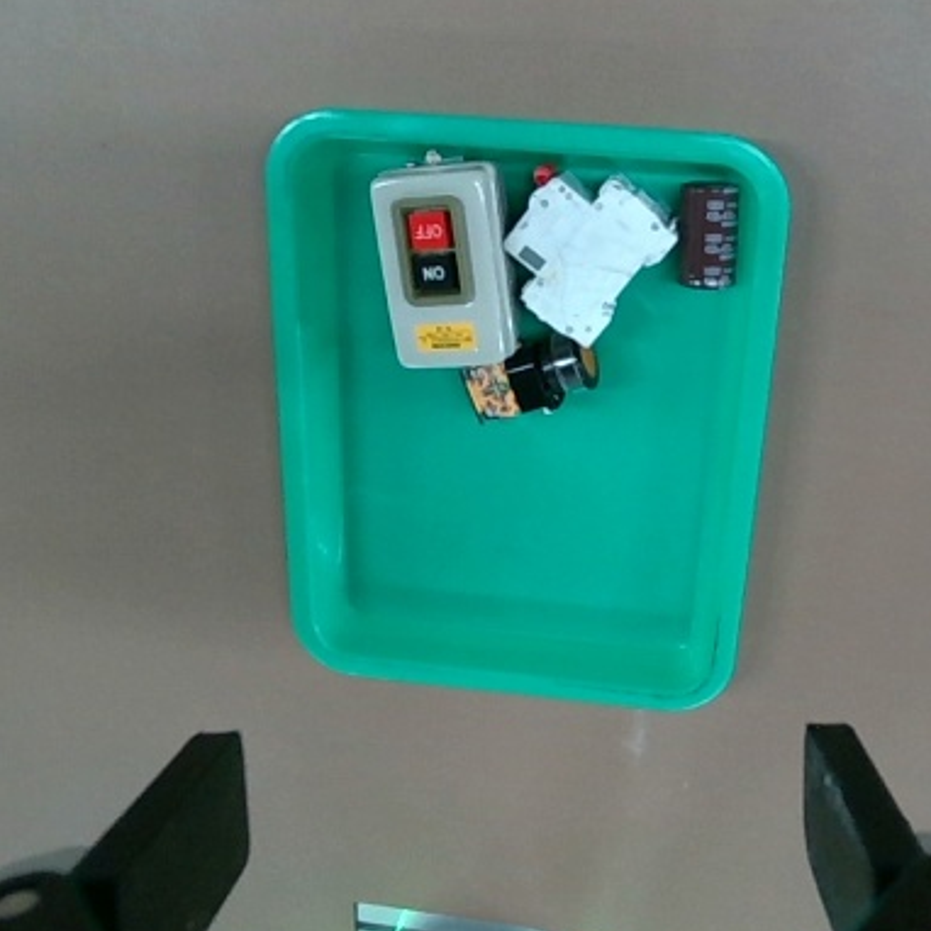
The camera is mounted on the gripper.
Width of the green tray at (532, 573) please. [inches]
My estimate is 10.4 inches.
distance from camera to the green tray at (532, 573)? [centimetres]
Its depth is about 57.1 centimetres.
